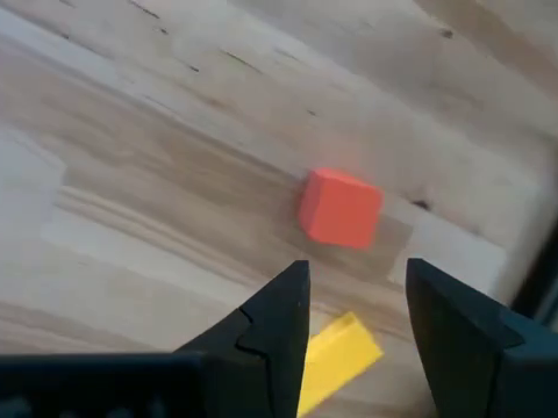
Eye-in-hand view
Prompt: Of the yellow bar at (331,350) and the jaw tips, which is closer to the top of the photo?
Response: The jaw tips are nearer the top of the photo than the yellow bar at (331,350).

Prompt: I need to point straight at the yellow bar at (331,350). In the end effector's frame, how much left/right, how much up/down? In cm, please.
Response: Go 0.8 cm to the left and 8.8 cm down.

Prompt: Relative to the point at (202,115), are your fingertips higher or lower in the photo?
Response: In the photo, the fingertips appear lower than the point at (202,115).

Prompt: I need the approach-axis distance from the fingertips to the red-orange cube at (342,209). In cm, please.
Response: About 6.5 cm, forward only.

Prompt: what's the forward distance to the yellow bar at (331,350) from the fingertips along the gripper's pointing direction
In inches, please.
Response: Looks like 2.7 in.

